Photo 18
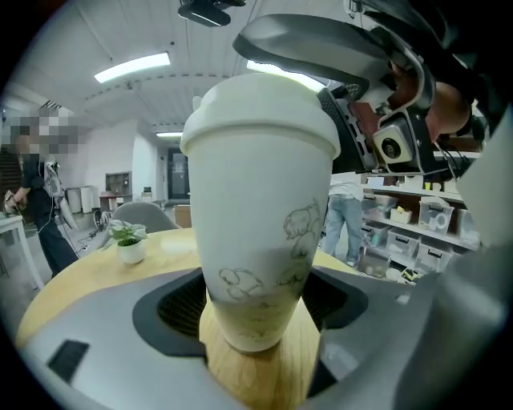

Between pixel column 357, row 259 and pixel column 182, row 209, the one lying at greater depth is pixel column 182, row 209.
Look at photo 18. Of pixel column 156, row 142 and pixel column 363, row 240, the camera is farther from pixel column 156, row 142.
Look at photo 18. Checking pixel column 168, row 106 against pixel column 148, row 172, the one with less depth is pixel column 168, row 106.
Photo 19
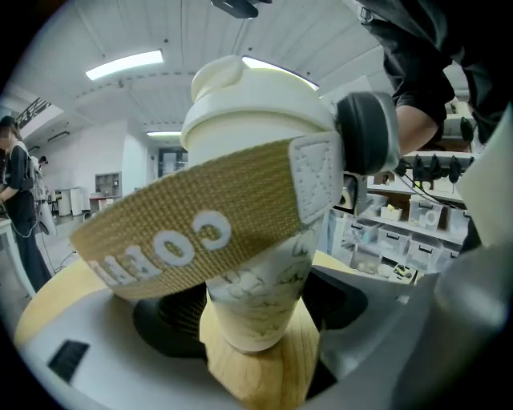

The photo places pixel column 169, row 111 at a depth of 2.35 metres.
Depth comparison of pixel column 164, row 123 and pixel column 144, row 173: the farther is pixel column 144, row 173.
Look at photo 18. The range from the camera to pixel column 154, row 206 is 0.56 metres.
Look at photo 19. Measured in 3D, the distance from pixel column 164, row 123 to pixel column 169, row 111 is 0.75 metres.
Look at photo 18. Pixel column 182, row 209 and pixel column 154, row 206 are 1.87 metres apart.
